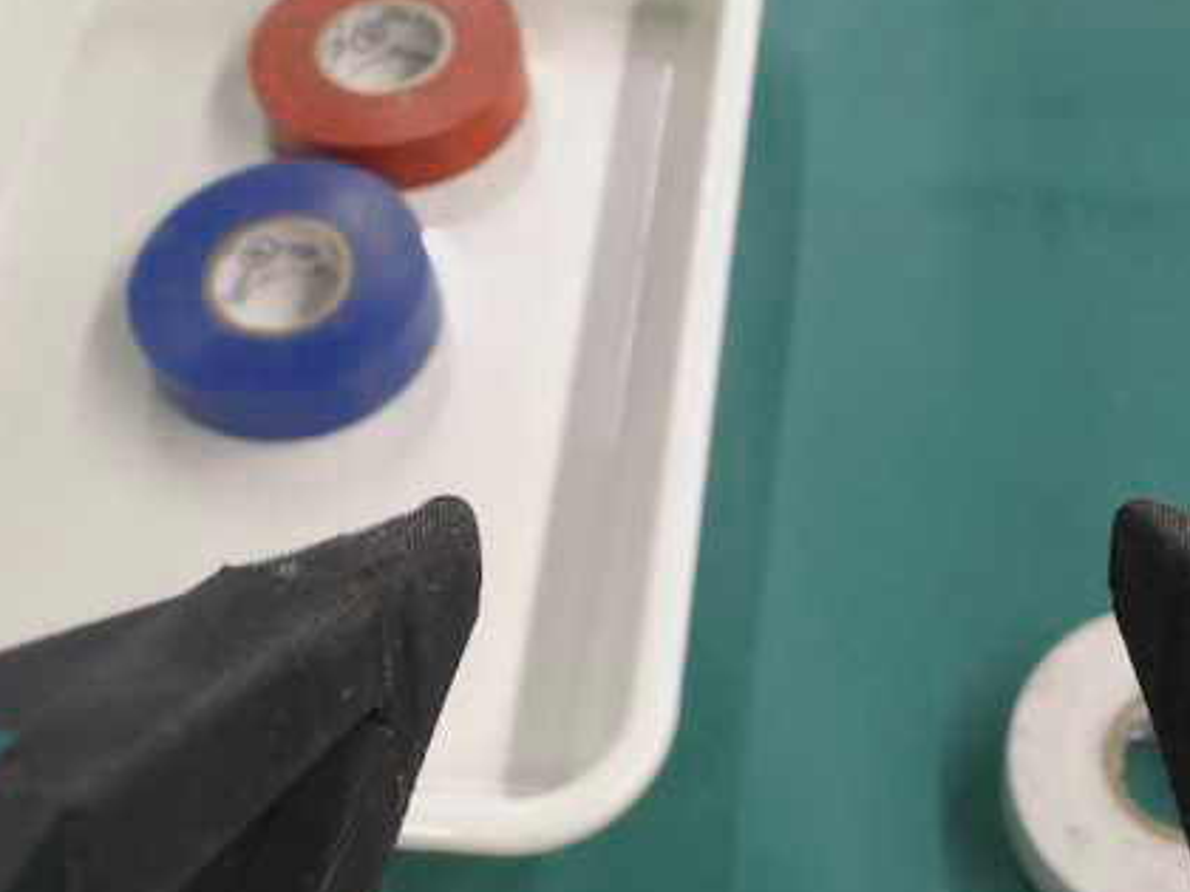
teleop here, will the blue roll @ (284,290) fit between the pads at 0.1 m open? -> yes
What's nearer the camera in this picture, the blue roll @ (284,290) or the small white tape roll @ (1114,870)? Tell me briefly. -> the small white tape roll
